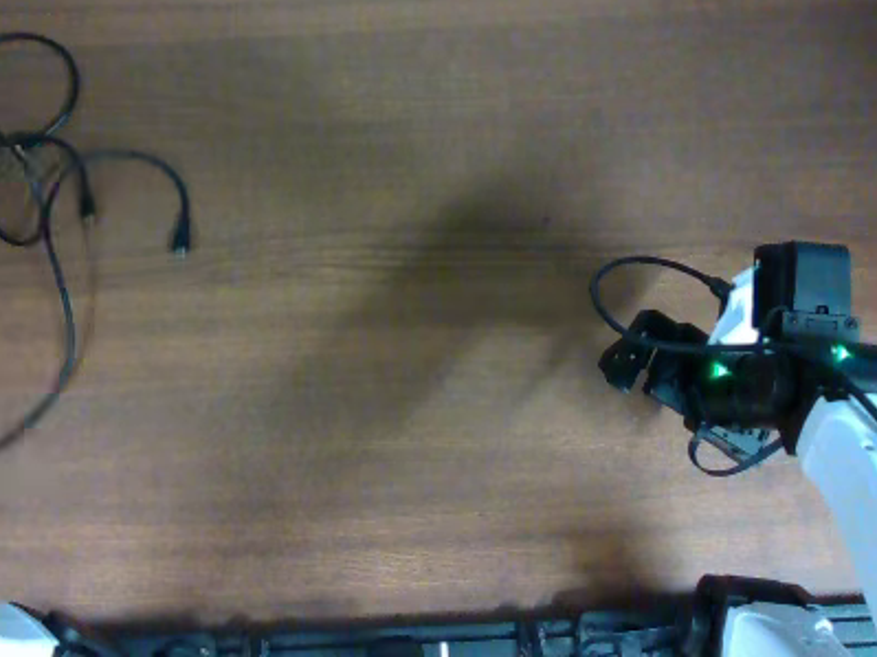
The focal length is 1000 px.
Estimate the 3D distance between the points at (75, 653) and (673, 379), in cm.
47.3
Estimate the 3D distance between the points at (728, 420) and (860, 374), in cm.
15.2
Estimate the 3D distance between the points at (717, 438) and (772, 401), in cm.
16.9
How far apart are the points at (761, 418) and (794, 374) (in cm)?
9.4
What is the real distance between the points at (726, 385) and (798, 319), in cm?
8.4
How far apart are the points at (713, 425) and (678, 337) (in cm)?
7.0
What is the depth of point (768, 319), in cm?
68.3
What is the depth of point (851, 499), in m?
0.539
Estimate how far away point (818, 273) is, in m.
0.659
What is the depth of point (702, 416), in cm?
75.3
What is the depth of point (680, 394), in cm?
75.8
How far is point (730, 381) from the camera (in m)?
0.720
